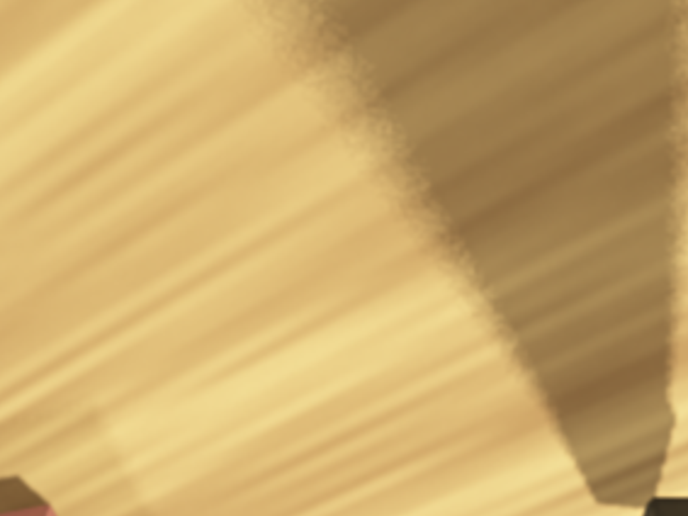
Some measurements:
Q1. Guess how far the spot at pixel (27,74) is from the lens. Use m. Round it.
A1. Maybe 0.09 m.

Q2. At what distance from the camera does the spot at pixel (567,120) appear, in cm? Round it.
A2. The depth is 9 cm.

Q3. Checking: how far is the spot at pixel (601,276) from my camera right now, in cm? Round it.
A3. Maybe 10 cm.

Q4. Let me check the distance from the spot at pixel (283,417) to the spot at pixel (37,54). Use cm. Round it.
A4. Straight line: 4 cm.

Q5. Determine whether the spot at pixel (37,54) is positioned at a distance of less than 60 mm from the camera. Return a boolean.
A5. False

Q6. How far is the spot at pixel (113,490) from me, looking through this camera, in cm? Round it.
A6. It's 12 cm away.

